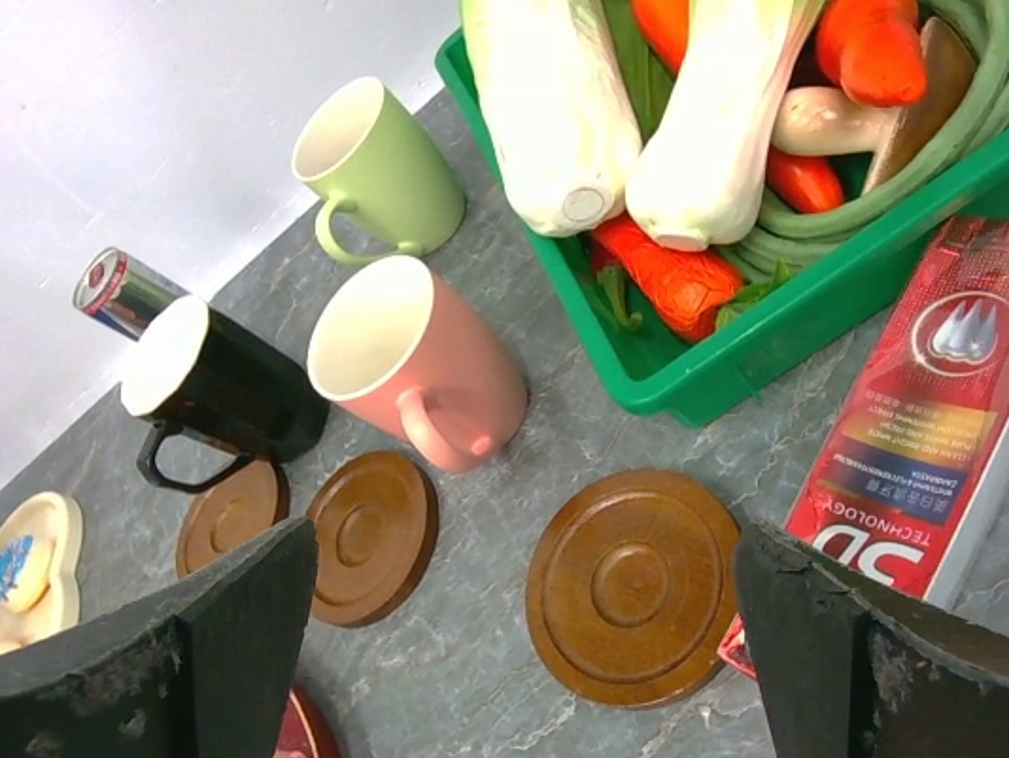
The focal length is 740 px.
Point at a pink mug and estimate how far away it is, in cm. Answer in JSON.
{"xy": [386, 379], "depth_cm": 34.1}
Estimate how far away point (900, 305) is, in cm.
28.4
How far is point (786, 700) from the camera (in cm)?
12.1
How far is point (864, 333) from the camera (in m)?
0.330
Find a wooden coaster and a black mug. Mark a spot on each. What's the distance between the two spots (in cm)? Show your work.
Wooden coaster: at (630, 583), depth ≈ 33.8 cm
Black mug: at (208, 382), depth ≈ 44.3 cm
Difference across the image ≈ 26.0 cm
Depth difference = 44.3 - 33.8 = 10.5 cm
Total distance = √(difference across the image² + depth difference²) = √(26.0² + 10.5²) = 28.0 cm
